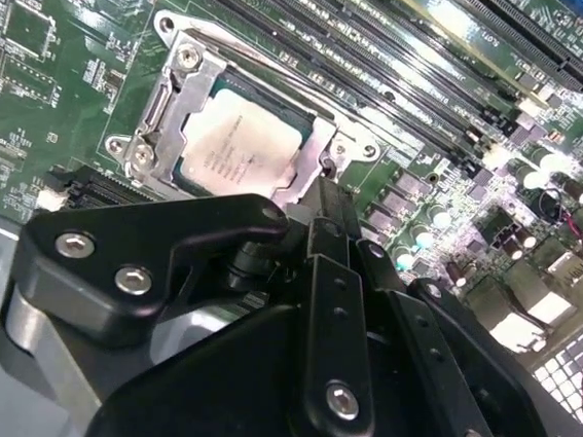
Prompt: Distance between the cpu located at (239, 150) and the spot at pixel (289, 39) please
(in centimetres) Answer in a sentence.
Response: The spot at pixel (289, 39) lies at a distance from the cpu located at (239, 150) of about 4.8 centimetres.

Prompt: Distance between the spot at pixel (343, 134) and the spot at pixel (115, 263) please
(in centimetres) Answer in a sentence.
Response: The spot at pixel (115, 263) lies at a distance from the spot at pixel (343, 134) of about 12.1 centimetres.

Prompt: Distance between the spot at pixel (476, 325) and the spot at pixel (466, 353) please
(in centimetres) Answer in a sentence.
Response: The spot at pixel (466, 353) lies at a distance from the spot at pixel (476, 325) of about 1.1 centimetres.

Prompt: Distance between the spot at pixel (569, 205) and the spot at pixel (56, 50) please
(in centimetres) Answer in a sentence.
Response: The spot at pixel (56, 50) lies at a distance from the spot at pixel (569, 205) of about 23.2 centimetres.

